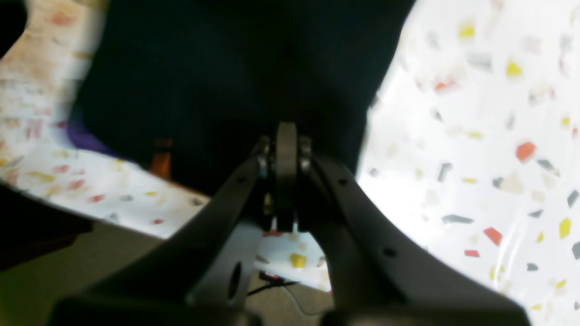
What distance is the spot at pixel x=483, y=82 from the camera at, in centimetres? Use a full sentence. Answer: The camera is separated from the spot at pixel x=483, y=82 by 16.1 centimetres.
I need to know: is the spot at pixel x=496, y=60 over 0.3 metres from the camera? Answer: no
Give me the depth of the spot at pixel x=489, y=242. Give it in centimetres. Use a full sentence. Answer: Relative to the camera, the spot at pixel x=489, y=242 sits at a depth of 17.1 centimetres.
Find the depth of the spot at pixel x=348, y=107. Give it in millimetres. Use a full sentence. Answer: Along the camera's viewing axis, the spot at pixel x=348, y=107 is 178 millimetres out.
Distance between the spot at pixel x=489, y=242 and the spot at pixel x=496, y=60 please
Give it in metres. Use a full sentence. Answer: The actual distance between the spot at pixel x=489, y=242 and the spot at pixel x=496, y=60 is close to 0.122 metres.
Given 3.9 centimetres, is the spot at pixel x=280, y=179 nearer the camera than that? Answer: no
